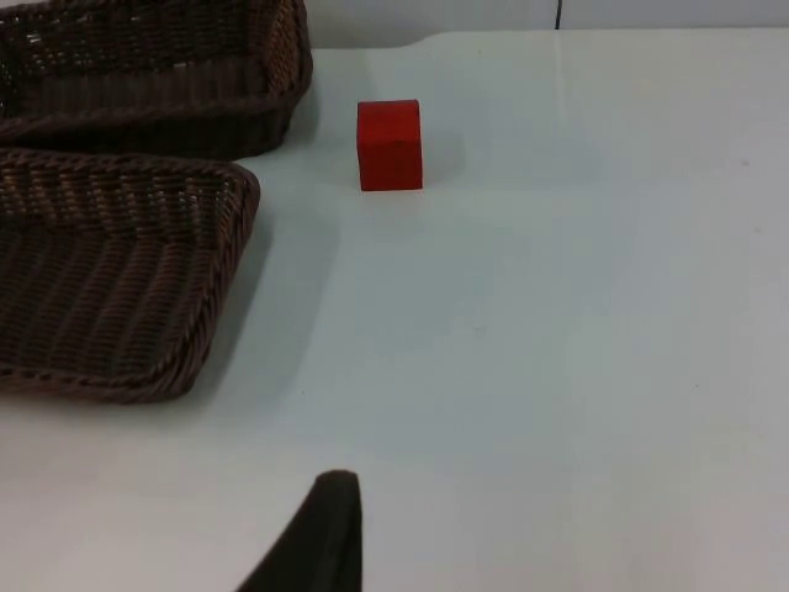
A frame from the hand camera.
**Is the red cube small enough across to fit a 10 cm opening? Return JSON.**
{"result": true}

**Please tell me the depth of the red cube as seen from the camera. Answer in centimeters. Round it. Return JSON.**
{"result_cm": 56}

